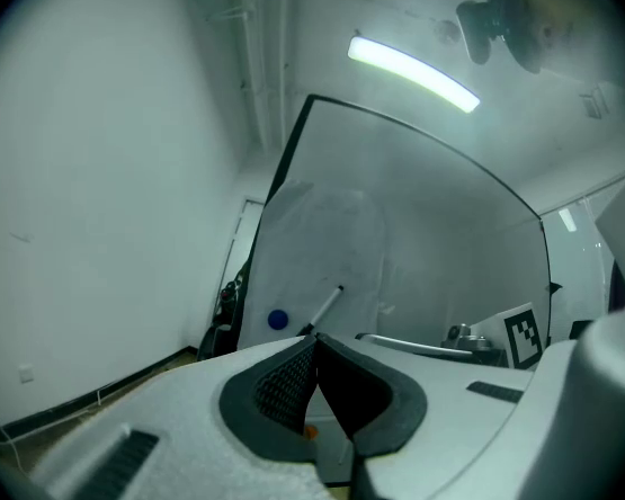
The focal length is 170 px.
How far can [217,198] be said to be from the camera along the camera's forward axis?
2036 millimetres

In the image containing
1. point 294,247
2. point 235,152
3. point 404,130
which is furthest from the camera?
point 235,152

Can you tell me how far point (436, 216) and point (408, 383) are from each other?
0.383 meters

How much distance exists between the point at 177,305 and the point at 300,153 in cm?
211.3

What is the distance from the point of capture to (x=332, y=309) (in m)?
0.256

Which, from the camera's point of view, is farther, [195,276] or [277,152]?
[277,152]

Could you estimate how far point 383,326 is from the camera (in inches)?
10.18

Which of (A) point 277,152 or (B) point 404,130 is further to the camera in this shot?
(A) point 277,152

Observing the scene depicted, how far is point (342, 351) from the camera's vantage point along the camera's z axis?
0.267 ft

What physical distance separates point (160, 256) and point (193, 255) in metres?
0.514

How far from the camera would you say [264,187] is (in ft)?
8.091

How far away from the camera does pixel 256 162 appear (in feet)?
8.374

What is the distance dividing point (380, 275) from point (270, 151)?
3.013 metres

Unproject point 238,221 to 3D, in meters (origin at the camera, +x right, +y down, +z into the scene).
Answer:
(-1.076, -0.419, 2.329)

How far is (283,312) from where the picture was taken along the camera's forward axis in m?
0.243

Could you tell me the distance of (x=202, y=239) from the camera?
6.214ft

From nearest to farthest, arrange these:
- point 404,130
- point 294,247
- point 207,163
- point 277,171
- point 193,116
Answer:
1. point 294,247
2. point 277,171
3. point 404,130
4. point 193,116
5. point 207,163

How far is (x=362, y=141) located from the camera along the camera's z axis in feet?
1.135

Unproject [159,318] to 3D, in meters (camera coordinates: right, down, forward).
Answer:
(-1.523, 0.680, 1.279)

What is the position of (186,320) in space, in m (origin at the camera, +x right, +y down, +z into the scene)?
(-1.576, 0.884, 1.746)

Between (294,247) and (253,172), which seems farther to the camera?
(253,172)

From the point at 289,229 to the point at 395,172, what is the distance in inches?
10.46

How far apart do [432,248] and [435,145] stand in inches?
12.85
